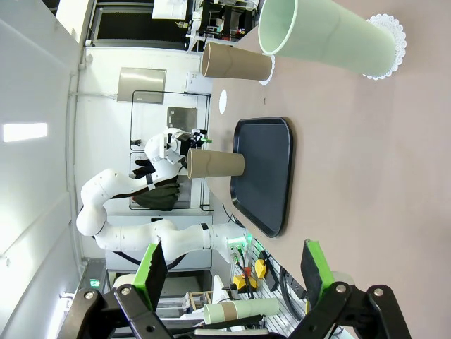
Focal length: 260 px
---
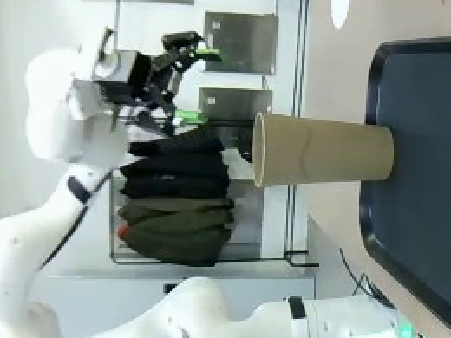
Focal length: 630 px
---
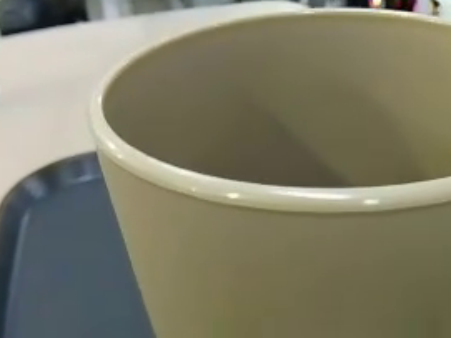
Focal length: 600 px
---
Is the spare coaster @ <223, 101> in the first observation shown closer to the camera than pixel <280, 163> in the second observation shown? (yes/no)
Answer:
no
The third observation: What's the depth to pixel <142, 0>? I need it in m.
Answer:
approx. 2.2 m
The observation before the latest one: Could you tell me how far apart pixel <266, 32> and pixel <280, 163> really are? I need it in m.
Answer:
approx. 3.8 m
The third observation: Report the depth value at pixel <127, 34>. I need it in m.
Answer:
approx. 0.7 m
